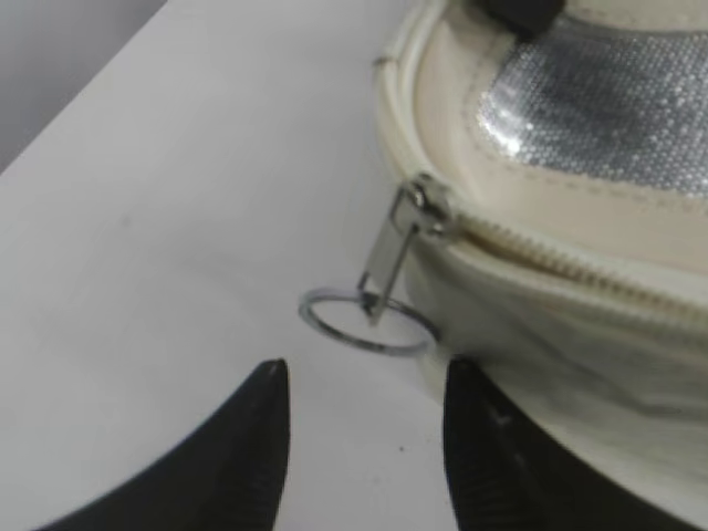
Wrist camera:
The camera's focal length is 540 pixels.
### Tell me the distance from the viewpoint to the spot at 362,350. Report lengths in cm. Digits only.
23.2

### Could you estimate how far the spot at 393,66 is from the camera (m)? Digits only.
0.104

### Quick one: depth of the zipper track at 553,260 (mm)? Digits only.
85

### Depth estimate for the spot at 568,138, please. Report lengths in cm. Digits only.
10.6

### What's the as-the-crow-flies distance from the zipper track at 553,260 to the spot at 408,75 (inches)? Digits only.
1.7

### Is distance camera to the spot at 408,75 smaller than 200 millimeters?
yes

